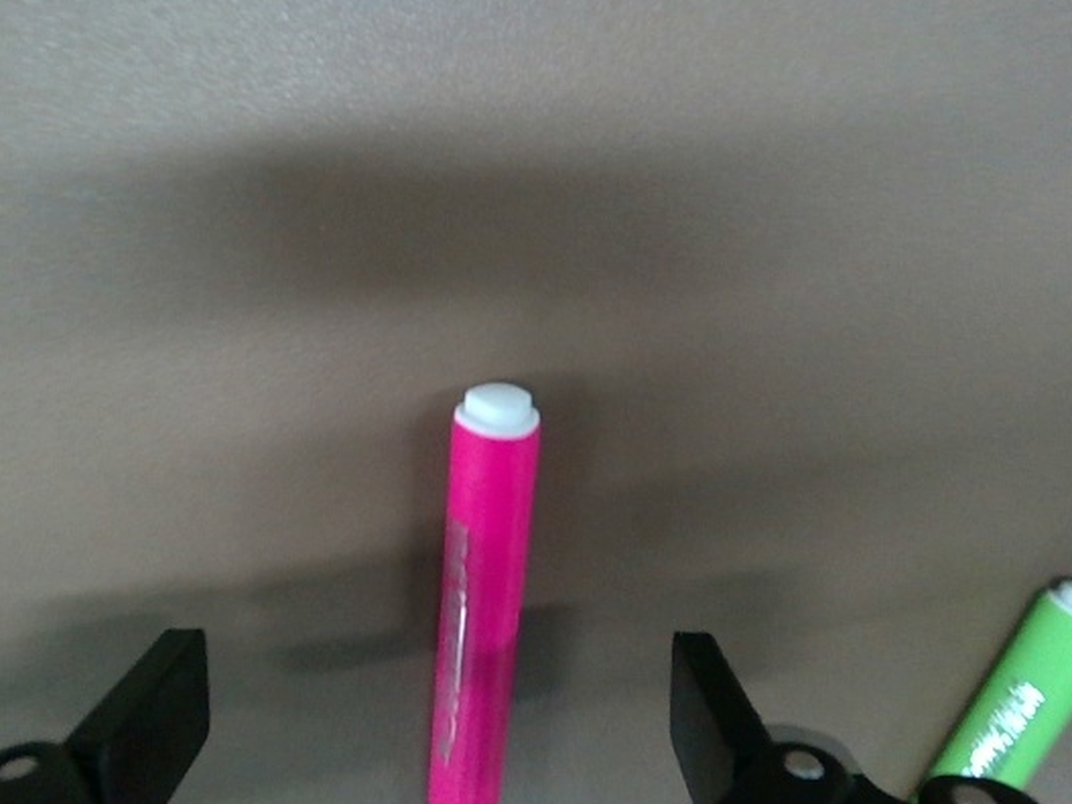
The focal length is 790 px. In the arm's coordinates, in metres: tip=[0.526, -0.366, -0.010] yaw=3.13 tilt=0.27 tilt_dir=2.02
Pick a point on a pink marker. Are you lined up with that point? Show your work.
Pink marker: at (490, 610)
Where the gripper would land: (442, 649)
Error right in the picture ~ 0.010 m
Error up in the picture ~ 0.018 m
Picture right, in the arm's axes = (cos(yaw), sin(yaw)) = (cos(3.13), sin(3.13)) = (-1.000, 0.012)
Picture up, in the arm's axes = (-sin(yaw), cos(yaw)) = (-0.012, -1.000)
Move = error right * picture right + error up * picture up = 0.010 * (-1.000, 0.012) + 0.018 * (-0.012, -1.000) = (-0.010, -0.018) m
Target = tip + move = (0.526, -0.366) + (-0.010, -0.018) = (0.516, -0.384) m
Length of the move = sqrt((-0.010)**2 + (-0.018)**2) = 0.021 m
Lined up (within 0.02 m)? 0.021 >= 0.02, so no
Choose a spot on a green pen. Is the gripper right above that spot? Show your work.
Green pen: at (1030, 689)
Where the gripper would land: (442, 649)
Error right in the picture ~ 0.131 m
Error up in the picture ~ -0.018 m
Picture right, in the arm's axes = (cos(yaw), sin(yaw)) = (cos(3.13), sin(3.13)) = (-1.000, 0.012)
Picture up, in the arm's axes = (-sin(yaw), cos(yaw)) = (-0.012, -1.000)
Move = error right * picture right + error up * picture up = 0.131 * (-1.000, 0.012) + (-0.018) * (-0.012, -1.000) = (-0.131, 0.020) m
Target = tip + move = (0.526, -0.366) + (-0.131, 0.020) = (0.395, -0.346) m
Length of the move = sqrt((-0.131)**2 + 0.020**2) = 0.133 m
Lined up (within 0.02 m)? 0.133 >= 0.02, so no
